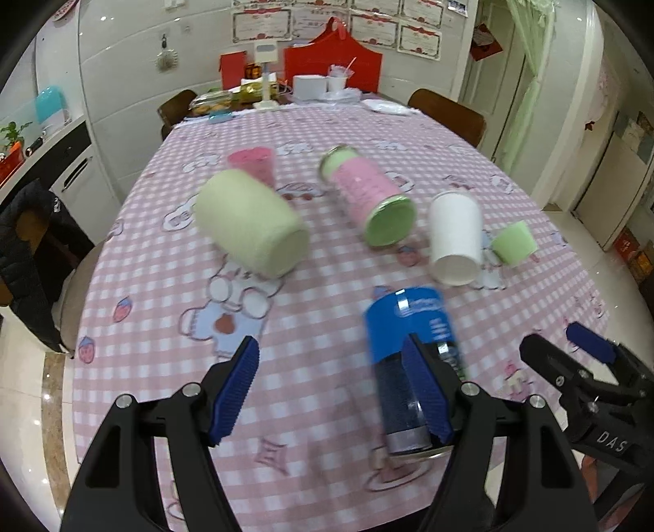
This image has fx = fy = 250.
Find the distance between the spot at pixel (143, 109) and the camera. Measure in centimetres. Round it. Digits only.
78

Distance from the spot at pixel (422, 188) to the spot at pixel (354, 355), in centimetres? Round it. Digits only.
30

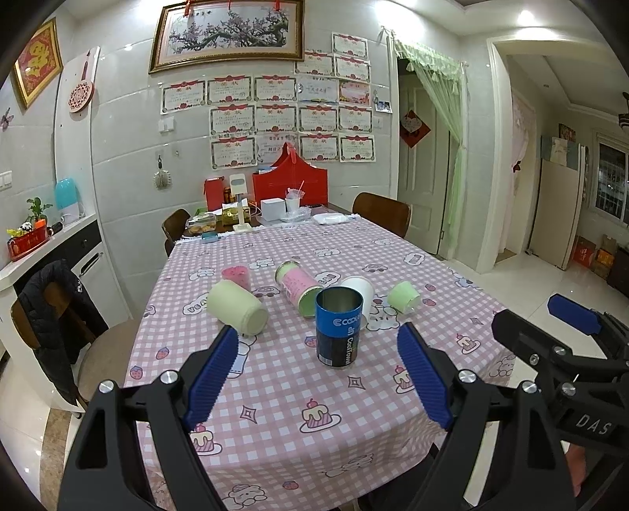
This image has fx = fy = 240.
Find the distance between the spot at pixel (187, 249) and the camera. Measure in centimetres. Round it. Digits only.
80

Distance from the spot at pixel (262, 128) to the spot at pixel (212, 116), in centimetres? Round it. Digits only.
32

